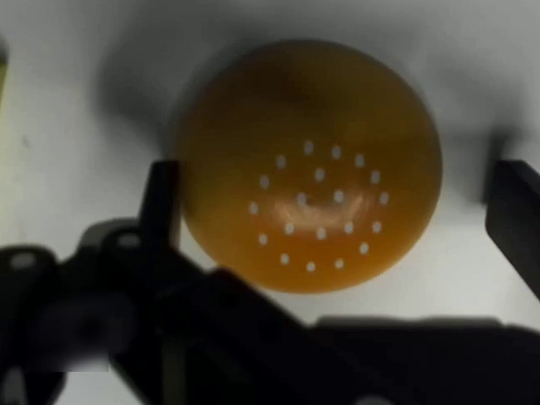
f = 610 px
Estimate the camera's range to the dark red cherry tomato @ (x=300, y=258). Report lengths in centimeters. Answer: No dark red cherry tomato in view, so I can't say.
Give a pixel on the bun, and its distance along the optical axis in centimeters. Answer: (x=305, y=172), 14.0 centimetres
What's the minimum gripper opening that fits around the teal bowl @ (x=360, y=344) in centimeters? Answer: I'd need a view that shows the teal bowl, and this one doesn't.
